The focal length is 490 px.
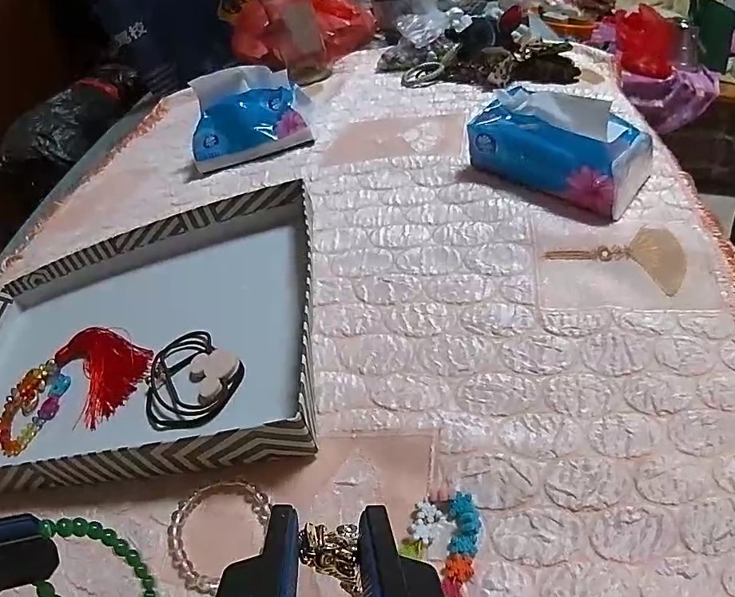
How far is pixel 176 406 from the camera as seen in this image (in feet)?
0.950

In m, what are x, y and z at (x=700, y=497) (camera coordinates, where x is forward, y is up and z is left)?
(0.189, -0.087, -0.169)

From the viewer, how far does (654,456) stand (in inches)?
8.31

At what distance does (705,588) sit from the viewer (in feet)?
0.517

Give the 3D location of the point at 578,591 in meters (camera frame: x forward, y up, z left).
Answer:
(0.173, -0.122, -0.097)

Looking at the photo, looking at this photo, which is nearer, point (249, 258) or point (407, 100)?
point (249, 258)

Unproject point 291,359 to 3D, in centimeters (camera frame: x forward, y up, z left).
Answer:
(29.7, -3.7, 4.7)

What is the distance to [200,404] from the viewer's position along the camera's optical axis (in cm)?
28.7

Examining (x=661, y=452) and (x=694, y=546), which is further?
(x=661, y=452)

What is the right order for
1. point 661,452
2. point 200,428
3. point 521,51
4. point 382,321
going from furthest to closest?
point 521,51, point 382,321, point 200,428, point 661,452

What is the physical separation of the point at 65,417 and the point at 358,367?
21.8 centimetres

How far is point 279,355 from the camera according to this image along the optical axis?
0.990 ft

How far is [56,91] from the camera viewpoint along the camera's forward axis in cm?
112.5

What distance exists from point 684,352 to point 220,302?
316mm

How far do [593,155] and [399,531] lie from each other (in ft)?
0.948

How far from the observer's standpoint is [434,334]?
0.296 metres

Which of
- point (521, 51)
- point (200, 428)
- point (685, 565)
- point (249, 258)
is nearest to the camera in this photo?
point (685, 565)

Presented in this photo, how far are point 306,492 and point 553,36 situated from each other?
0.812 meters

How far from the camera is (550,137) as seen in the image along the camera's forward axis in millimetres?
350

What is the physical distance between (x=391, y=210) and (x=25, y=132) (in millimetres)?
848

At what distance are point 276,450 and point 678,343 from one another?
0.243 m

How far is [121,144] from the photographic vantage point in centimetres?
70.7

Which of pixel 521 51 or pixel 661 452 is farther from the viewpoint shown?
pixel 521 51
